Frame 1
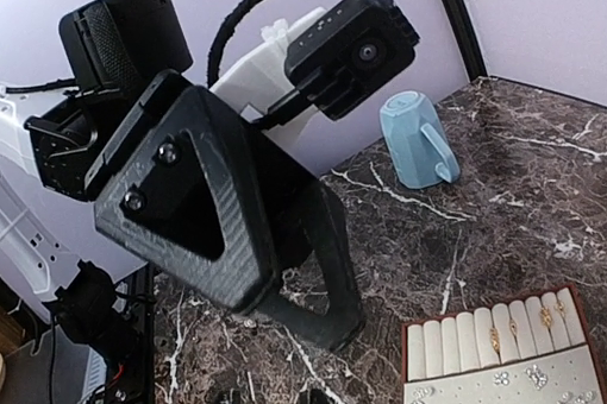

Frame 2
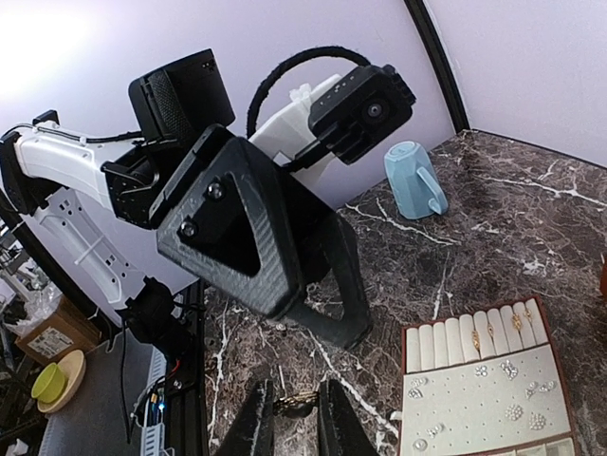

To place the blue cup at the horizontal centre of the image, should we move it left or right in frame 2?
Left
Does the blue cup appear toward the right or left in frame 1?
Right
